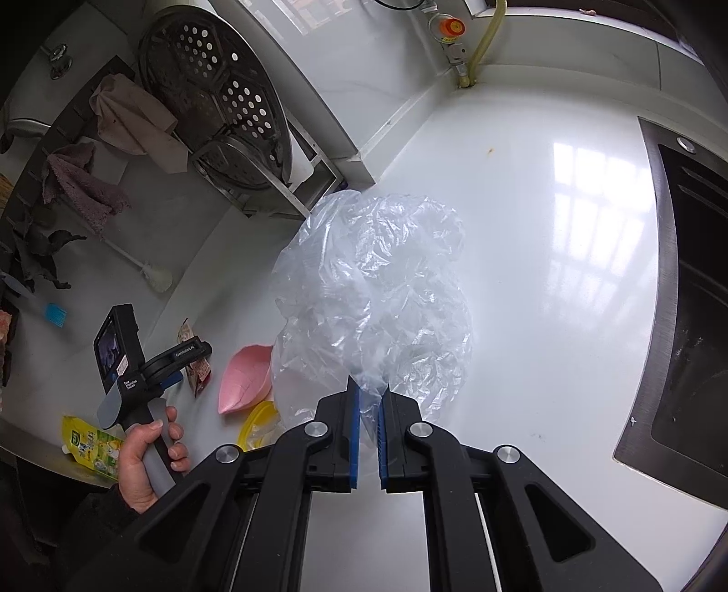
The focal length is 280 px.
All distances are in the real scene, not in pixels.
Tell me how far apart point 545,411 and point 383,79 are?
16.20 inches

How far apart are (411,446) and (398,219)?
116mm

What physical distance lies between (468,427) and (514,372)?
0.05 m

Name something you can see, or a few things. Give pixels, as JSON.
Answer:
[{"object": "plastic bag", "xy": [377, 291]}]

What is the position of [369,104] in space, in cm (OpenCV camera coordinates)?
(0.5, -26.1, 28.5)

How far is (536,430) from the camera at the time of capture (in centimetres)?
14.2

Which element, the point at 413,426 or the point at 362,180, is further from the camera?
the point at 362,180

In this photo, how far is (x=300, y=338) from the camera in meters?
0.12

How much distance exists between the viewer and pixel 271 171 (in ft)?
0.92

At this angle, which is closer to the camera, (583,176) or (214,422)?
(583,176)

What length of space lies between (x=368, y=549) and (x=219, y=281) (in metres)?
0.43

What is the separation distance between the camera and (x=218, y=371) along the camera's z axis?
1.036 ft

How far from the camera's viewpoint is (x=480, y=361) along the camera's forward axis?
0.595ft

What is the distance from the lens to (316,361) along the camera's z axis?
0.397ft

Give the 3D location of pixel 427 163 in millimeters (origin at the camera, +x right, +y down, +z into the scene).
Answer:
(76, -178, 301)

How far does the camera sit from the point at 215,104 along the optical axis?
21.4 cm

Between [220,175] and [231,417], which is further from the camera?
[220,175]

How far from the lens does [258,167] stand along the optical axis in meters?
0.27
